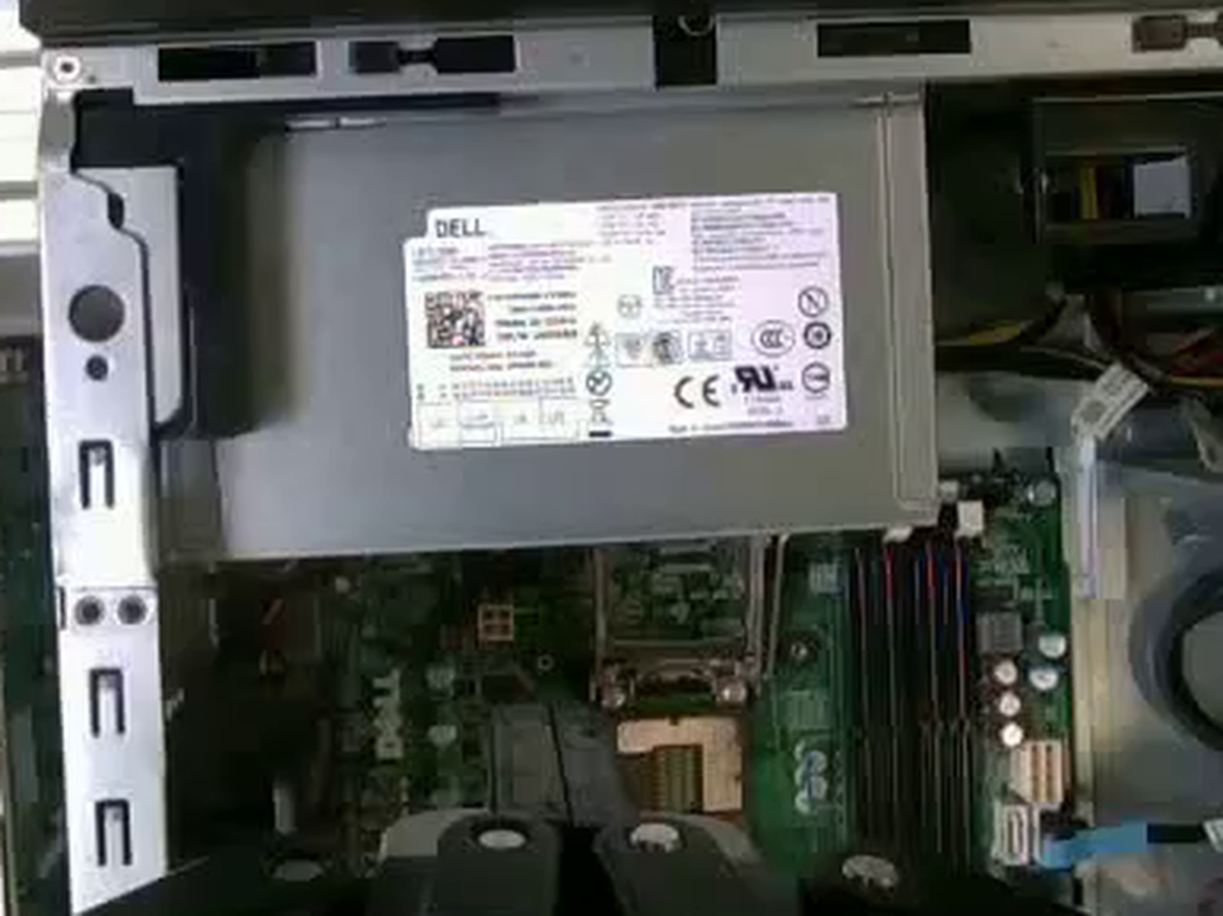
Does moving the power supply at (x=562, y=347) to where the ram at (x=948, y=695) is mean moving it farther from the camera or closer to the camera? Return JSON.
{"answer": "farther"}

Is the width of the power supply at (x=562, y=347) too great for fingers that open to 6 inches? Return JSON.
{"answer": false}

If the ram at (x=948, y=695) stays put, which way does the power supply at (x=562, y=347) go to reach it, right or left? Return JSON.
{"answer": "right"}

